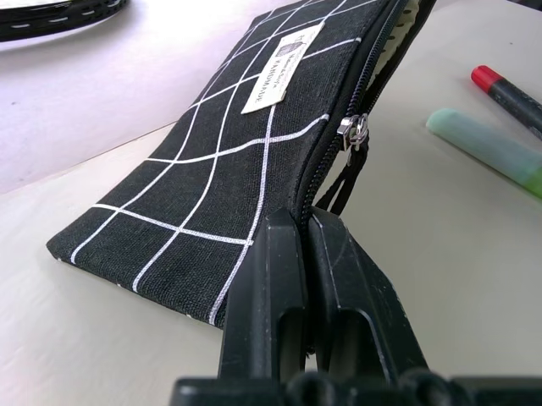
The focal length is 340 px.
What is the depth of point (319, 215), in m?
0.085
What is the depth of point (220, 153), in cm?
14.7
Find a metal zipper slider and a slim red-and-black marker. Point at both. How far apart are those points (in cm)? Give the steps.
Metal zipper slider: at (352, 130), depth ≈ 10.3 cm
Slim red-and-black marker: at (514, 101), depth ≈ 26.6 cm
Offset across the image ≈ 18.1 cm
Depth offset = 26.6 − 10.3 = 16.3 cm
Straight-line distance = √(offset across the image² + depth offset²) = √(18.1² + 16.3²) = 24.4 cm
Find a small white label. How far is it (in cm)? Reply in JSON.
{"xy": [268, 93], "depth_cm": 14.8}
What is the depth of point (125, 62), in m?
0.232
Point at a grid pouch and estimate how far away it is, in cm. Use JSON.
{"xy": [168, 236], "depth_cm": 13.6}
